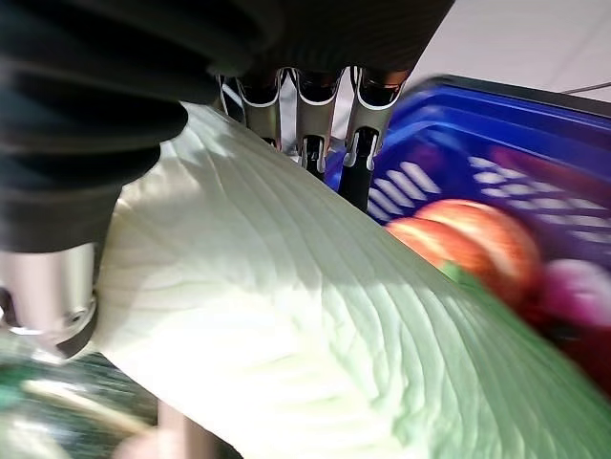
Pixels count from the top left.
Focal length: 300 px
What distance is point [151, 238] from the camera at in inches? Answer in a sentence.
Point [151, 238] has a depth from the camera of 3.7 in.
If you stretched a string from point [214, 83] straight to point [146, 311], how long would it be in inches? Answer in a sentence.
The distance from point [214, 83] to point [146, 311] is 2.8 in.
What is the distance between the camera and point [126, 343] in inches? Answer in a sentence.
The camera sees point [126, 343] at a depth of 4.0 in.
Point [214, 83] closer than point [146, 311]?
yes
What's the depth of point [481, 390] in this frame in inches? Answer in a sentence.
The picture puts point [481, 390] at a depth of 3.9 in.
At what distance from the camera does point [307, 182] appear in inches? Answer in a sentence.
The range from the camera to point [307, 182] is 4.4 in.
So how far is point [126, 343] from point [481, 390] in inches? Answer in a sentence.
Point [126, 343] and point [481, 390] sit about 4.6 in from each other.
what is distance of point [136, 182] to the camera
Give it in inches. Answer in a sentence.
From the viewpoint of this photo, point [136, 182] is 3.8 in away.
